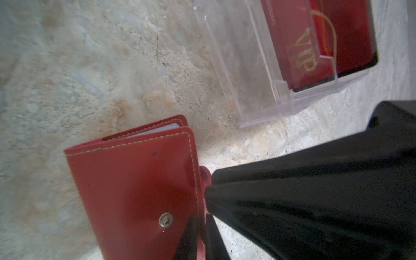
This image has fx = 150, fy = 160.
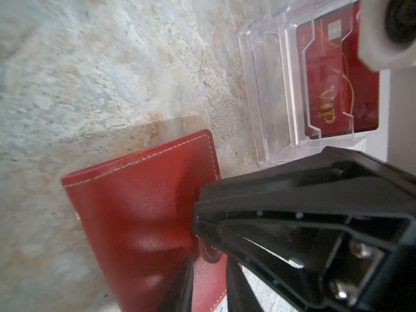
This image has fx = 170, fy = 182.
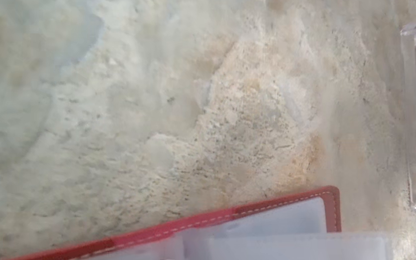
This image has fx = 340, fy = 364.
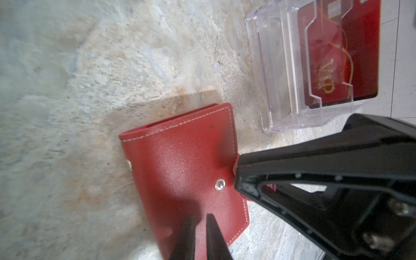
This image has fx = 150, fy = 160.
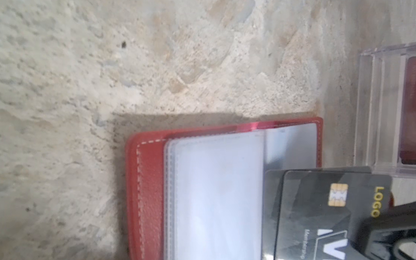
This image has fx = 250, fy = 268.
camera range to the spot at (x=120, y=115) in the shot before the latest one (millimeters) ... 80
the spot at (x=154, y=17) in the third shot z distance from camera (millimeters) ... 115
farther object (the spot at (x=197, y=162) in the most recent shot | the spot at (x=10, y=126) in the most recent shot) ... spot at (x=197, y=162) in the most recent shot
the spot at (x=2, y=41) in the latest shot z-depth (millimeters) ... 54
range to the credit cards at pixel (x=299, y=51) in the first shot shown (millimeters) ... 114
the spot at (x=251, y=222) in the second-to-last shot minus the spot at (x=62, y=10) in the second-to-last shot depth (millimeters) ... 90
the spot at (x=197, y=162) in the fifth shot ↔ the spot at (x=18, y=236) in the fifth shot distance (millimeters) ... 68
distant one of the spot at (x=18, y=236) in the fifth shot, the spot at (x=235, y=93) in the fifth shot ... spot at (x=235, y=93) in the fifth shot
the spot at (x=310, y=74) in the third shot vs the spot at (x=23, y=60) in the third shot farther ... spot at (x=310, y=74) in the third shot
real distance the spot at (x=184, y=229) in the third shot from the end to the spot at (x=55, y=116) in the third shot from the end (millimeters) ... 47
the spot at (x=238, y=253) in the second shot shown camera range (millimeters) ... 88
